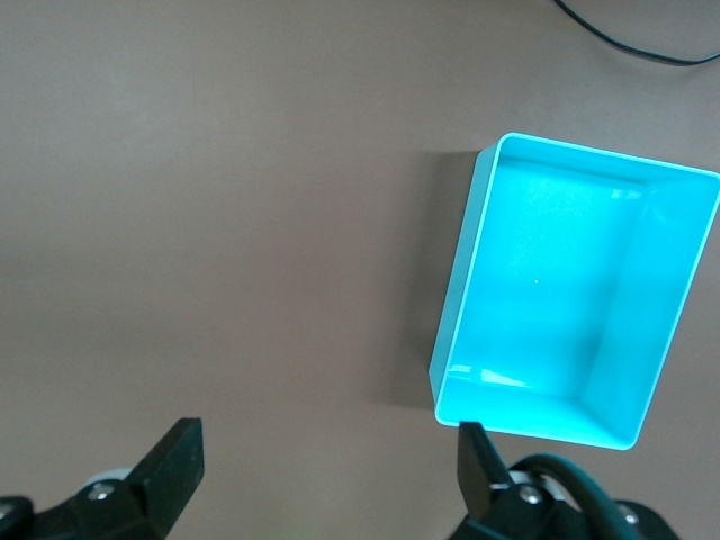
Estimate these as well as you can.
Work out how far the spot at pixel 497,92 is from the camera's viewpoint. 51.3 cm
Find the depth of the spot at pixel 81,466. 59.8 cm
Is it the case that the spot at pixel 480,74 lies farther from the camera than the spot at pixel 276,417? No
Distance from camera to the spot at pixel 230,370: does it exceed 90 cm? No
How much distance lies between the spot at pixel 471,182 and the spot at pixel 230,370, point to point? 39.3 cm
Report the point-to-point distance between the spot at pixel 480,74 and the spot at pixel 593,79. 13.6 cm
